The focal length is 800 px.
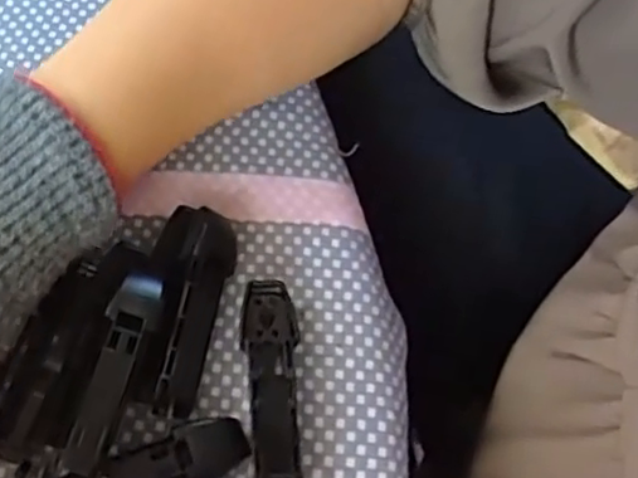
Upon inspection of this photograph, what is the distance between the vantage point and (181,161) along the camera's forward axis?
29.5 cm

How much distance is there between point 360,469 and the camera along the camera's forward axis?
0.262 metres

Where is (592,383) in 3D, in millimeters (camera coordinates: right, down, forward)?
(90, 47, 290)

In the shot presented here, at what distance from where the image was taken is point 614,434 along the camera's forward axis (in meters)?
0.282

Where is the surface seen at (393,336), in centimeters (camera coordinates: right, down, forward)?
(2.4, 3.3, 28.7)

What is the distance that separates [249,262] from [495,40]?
12.0 centimetres

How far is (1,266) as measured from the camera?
0.722 ft

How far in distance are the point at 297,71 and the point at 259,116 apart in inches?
0.89

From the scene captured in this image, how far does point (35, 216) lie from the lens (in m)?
0.227

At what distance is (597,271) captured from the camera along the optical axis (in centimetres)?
29.5

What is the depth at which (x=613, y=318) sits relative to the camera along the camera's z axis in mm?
277

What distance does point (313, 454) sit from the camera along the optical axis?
261 millimetres

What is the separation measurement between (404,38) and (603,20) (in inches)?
3.92

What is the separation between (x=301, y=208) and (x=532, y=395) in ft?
0.356

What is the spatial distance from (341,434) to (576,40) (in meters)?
0.148

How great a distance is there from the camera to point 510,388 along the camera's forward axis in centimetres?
32.1

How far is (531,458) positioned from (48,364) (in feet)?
0.567

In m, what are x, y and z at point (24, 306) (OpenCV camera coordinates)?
(-0.087, 0.020, 0.231)
